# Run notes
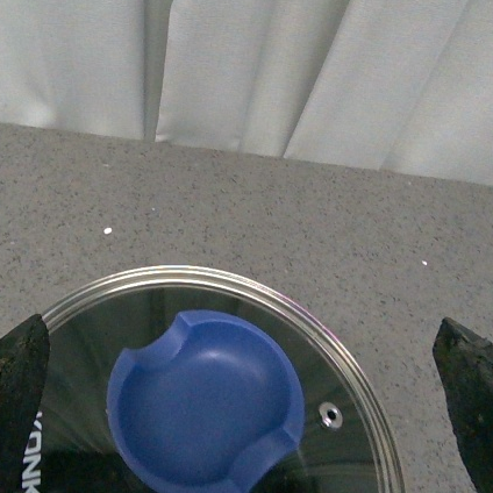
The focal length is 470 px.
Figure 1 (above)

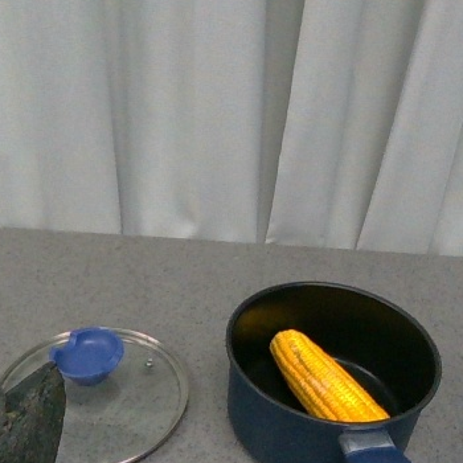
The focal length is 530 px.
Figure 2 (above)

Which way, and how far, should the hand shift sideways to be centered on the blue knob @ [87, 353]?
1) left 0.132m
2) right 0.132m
1)
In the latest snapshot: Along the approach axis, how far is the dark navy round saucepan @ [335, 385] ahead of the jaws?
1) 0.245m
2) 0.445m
1)
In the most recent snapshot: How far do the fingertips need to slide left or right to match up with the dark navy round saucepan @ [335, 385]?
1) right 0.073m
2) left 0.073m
1)
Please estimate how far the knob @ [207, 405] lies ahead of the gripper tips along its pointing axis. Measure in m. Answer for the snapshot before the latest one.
0.020m
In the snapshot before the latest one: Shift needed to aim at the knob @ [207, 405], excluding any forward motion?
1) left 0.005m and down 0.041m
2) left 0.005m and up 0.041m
1)
